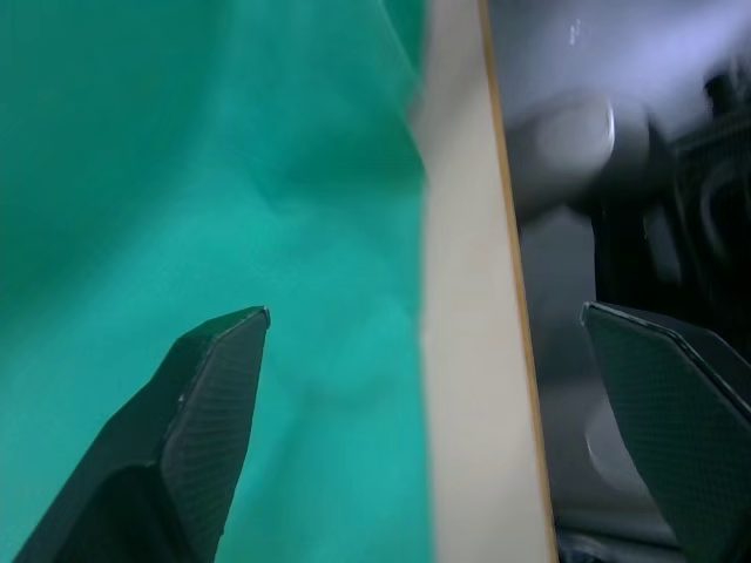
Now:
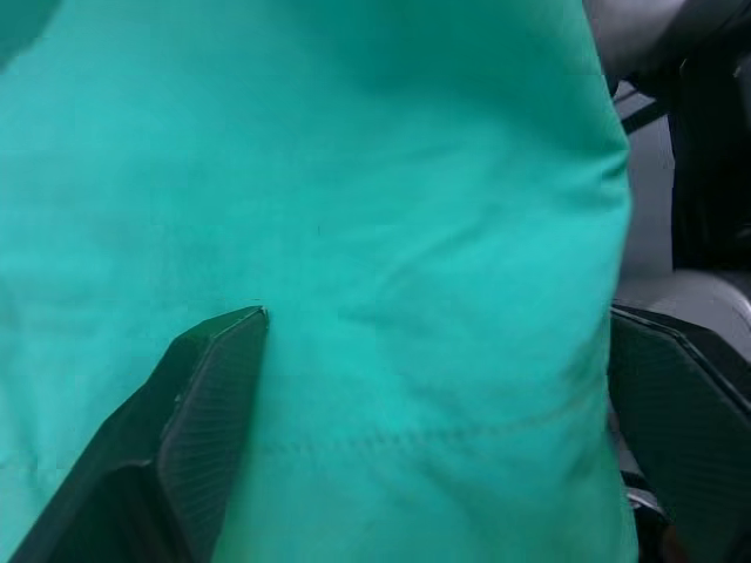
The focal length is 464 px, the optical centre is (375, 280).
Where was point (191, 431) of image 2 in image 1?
on the gripper
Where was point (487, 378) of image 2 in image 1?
out of view
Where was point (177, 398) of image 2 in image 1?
on the gripper
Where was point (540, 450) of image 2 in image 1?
out of view
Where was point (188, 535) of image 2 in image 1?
on the gripper
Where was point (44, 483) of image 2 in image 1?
out of view
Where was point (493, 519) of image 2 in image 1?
out of view
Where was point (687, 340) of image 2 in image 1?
on the gripper
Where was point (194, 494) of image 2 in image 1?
on the gripper
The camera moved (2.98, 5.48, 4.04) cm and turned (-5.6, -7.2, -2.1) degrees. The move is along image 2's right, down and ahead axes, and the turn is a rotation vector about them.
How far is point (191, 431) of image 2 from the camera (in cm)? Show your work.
Same point in image 1: it moves with the camera, so can't triangulate
Depth ≈ 6.5 cm
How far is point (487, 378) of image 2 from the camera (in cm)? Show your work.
Same point in image 1: out of view, so can't triangulate
Depth ≈ 8.4 cm
